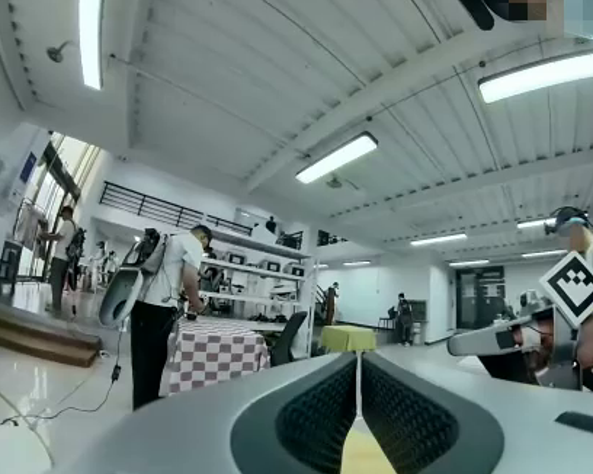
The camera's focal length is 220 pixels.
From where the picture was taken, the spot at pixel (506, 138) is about 1.7 metres away.
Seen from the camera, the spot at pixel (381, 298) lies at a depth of 5.4 metres.
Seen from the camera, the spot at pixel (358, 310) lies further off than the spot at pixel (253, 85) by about 3.8 metres.
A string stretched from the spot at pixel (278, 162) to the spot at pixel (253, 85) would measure 1.1 metres.
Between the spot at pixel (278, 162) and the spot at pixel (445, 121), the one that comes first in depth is the spot at pixel (445, 121).
